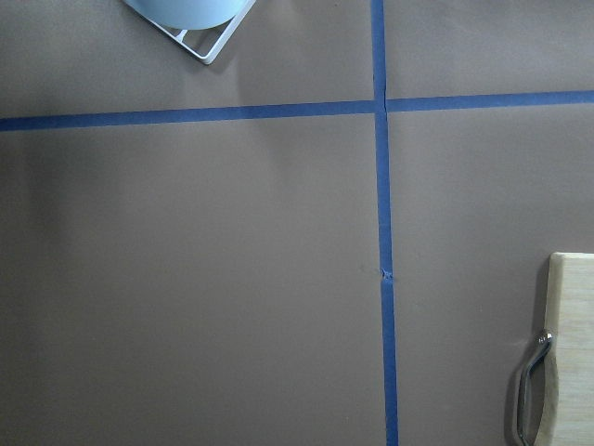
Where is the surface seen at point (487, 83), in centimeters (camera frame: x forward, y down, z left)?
(33.6, -11.1, -14.8)

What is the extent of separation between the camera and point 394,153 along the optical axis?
0.339 meters

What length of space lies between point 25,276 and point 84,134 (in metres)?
0.123

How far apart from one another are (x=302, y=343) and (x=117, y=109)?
235 mm

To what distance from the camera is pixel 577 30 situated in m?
0.334

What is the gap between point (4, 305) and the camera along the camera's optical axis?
0.344 m

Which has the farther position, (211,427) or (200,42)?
(211,427)

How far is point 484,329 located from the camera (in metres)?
0.348

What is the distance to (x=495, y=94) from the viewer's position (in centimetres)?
33.7

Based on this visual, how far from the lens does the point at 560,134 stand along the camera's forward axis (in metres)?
0.339

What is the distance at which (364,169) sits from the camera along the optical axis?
339 millimetres

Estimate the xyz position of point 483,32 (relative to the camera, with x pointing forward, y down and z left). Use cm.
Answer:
(33.3, -15.0, -14.4)

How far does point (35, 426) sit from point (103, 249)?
0.516 ft

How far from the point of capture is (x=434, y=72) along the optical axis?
13.20 inches

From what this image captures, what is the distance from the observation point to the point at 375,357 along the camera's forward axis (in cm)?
34.9

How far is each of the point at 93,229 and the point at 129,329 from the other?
8.4 cm

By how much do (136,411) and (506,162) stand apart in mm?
357

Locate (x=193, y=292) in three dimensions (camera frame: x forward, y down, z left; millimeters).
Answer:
(345, 53, 83)

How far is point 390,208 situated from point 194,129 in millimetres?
166
